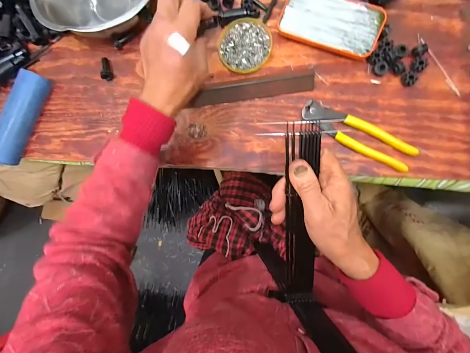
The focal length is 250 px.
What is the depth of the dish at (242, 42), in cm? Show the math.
Edges: (245, 17), (245, 73)
Physical span: about 8.9 cm
Span in the image = 73 - 17 = 56 px
Distance = focal length * physical span / span in the image = 250 * 8.9 / 56 = 39.7 cm
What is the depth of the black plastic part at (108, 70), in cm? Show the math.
Edges: (103, 57), (109, 81)
Physical span: about 4.2 cm
Span in the image = sqrt((109 - 103)^2 + (81 - 57)^2) = 25 px
Distance = focal length * physical span / span in the image = 250 * 4.2 / 25 = 42.0 cm
